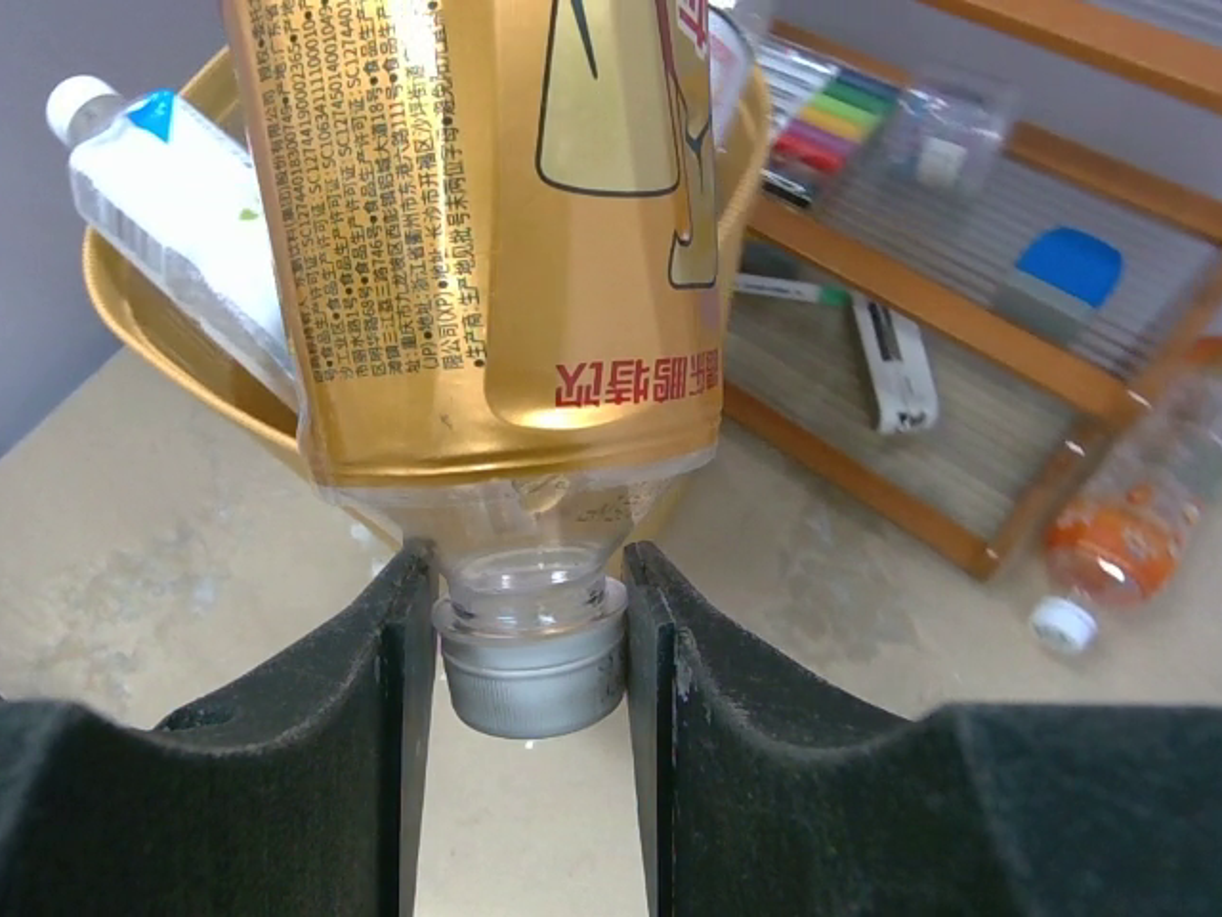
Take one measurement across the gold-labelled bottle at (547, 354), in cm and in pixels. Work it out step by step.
True span ≈ 6.0 cm
Opposite edges: (296, 376), (722, 340)
Span in the image = √((722 - 296)² + (376 - 340)²) = 428 px
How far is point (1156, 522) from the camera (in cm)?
45.1
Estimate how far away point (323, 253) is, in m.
0.105
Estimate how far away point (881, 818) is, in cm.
4.3
